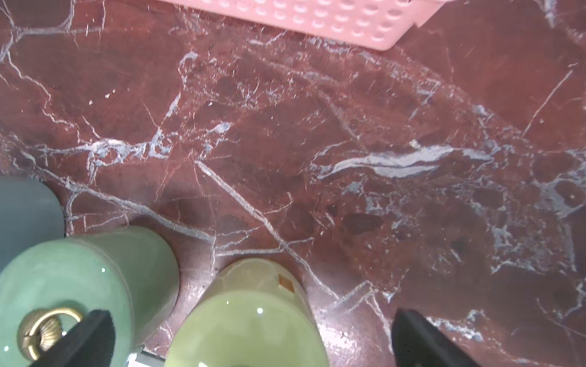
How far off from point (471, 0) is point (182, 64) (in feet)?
0.782

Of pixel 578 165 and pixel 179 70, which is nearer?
pixel 179 70

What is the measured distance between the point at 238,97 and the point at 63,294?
6.57 inches

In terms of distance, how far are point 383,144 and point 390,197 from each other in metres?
0.038

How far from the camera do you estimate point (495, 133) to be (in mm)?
248

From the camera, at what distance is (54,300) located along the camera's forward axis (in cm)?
13.2

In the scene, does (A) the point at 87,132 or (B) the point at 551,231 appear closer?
(A) the point at 87,132

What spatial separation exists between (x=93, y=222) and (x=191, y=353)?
0.150 metres

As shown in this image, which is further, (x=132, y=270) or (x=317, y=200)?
(x=317, y=200)

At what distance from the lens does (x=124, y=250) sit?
0.542ft

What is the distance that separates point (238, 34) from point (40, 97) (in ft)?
0.584

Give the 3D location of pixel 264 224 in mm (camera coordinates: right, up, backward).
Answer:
(-24, -29, -233)

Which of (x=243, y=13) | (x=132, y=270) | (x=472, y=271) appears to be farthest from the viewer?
(x=472, y=271)

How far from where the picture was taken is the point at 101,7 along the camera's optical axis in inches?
8.94

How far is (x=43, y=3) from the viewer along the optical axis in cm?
22.3

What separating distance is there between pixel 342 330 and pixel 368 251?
5.7cm

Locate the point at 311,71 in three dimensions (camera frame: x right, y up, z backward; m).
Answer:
(0.014, 0.085, -0.239)

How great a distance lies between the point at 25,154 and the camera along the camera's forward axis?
219mm

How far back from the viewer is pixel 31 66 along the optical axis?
22.1 cm

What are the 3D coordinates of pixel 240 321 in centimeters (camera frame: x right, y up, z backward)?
(-2.5, -5.9, -14.1)

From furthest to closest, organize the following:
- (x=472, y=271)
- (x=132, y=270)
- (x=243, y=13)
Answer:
(x=472, y=271), (x=243, y=13), (x=132, y=270)

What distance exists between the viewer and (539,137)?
0.250 meters

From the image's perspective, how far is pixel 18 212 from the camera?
17.9cm
